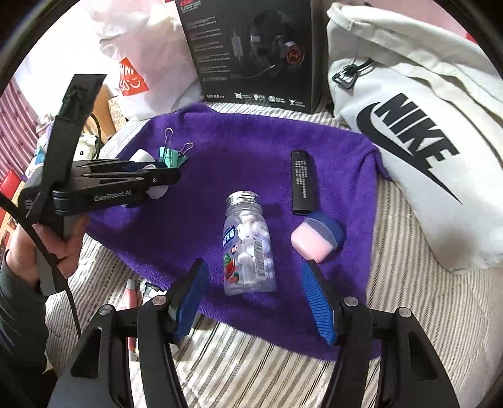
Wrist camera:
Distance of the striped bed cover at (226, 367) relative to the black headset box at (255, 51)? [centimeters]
approx. 37.2 centimetres
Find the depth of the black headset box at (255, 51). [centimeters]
approx. 20.6 centimetres
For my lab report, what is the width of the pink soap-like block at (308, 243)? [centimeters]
approx. 2.2 centimetres
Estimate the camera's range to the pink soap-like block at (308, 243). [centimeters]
approx. 14.5 centimetres
